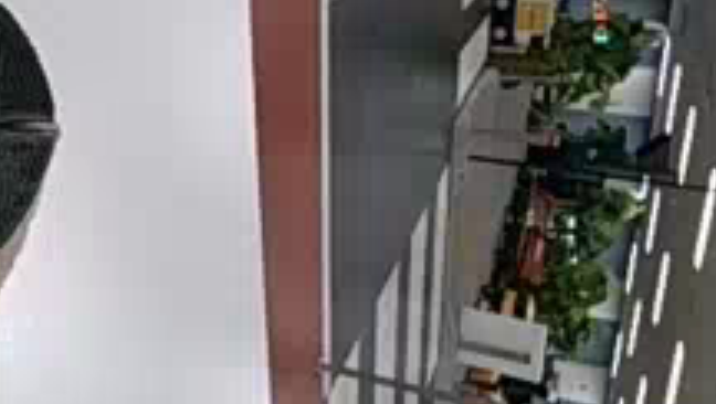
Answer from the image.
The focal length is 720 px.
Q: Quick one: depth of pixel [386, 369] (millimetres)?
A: 5303 millimetres
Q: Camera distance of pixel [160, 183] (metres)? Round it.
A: 0.49 metres
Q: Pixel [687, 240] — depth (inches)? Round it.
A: 383 inches
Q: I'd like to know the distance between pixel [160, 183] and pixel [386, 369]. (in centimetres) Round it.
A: 497 centimetres
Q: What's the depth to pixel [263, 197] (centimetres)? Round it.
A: 277 centimetres
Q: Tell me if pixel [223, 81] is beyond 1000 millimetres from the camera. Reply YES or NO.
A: NO
